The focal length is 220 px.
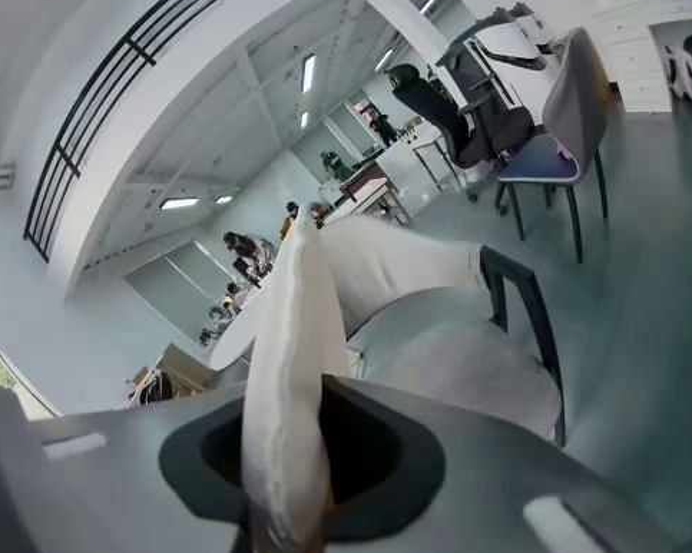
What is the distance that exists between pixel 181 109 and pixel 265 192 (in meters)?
3.721

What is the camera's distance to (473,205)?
156.3cm

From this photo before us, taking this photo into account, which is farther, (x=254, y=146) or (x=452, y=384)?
(x=254, y=146)

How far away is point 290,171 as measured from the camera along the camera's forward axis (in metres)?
5.260

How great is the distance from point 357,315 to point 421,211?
184.3cm

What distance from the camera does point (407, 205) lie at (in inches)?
124.50

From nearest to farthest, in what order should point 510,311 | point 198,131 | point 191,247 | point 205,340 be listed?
1. point 510,311
2. point 198,131
3. point 205,340
4. point 191,247

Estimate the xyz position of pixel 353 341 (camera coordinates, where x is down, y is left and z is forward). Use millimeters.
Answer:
(420, -51, 1376)

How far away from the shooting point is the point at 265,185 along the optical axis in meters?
5.245

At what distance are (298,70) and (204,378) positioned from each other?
17.726ft

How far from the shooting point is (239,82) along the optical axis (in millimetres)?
2022

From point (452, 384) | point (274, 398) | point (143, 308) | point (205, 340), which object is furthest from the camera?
point (205, 340)

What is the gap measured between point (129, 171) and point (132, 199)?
1.083 m

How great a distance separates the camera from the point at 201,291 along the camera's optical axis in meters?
4.535

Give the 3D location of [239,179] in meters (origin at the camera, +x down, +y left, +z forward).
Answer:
(-2.629, 2.803, 5.074)

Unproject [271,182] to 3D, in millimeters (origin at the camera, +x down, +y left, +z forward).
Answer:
(-2521, 1942, 5251)

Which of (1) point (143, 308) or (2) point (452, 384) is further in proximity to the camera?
(1) point (143, 308)

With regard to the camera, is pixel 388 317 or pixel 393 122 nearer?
pixel 388 317

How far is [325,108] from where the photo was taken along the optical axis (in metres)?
4.796

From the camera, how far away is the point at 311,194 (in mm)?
5485

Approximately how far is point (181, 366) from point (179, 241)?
11.523ft

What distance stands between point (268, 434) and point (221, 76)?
10.314ft

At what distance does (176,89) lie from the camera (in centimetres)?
114.4
